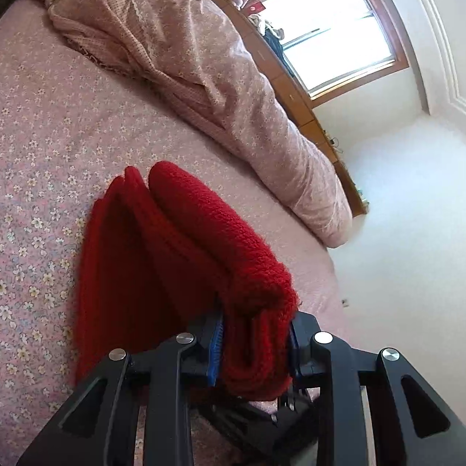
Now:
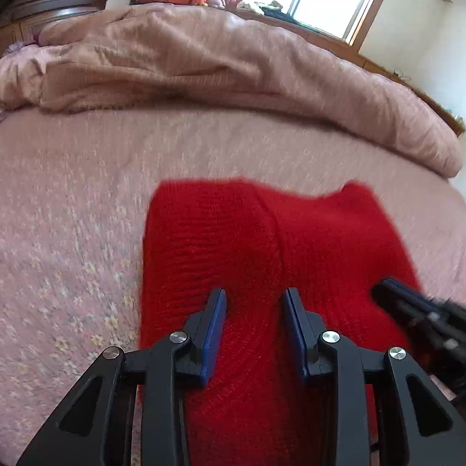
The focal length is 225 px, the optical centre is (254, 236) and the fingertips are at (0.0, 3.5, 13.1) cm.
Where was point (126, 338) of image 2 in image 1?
[59, 296]
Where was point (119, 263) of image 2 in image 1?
[61, 230]
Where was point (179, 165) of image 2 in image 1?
[125, 158]
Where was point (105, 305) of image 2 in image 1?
[46, 263]
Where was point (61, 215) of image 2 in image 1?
[21, 157]
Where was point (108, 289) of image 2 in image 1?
[50, 250]
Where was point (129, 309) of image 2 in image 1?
[64, 272]
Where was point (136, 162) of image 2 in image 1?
[95, 137]
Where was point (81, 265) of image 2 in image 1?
[31, 219]
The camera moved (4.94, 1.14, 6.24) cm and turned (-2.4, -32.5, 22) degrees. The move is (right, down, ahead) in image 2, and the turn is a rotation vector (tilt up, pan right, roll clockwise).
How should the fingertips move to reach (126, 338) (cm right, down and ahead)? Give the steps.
Same point in image 1: (59, 296)
Lens distortion: too large to triangulate
Estimated depth ≈ 12.8 cm
Right of the camera ≈ -9.0 cm
Down from the camera ≈ 7.2 cm
Offset = (right, down, depth) − fingertips = (-9.0, 7.2, 12.8) − (0.0, 3.5, 13.1) = (-9.0, 3.7, -0.3) cm
If I closed now, would that point be between the fingertips? no
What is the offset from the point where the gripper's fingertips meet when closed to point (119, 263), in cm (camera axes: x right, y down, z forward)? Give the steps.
Same point in image 1: (61, 230)
Lens distortion: too large to triangulate
Estimated depth ≈ 15.9 cm
Right of the camera ≈ -11.0 cm
Down from the camera ≈ 2.2 cm
Offset = (right, down, depth) − fingertips = (-11.0, 2.2, 15.9) − (0.0, 3.5, 13.1) = (-11.0, -1.3, 2.8) cm
If I closed now, would that point be between the fingertips? no
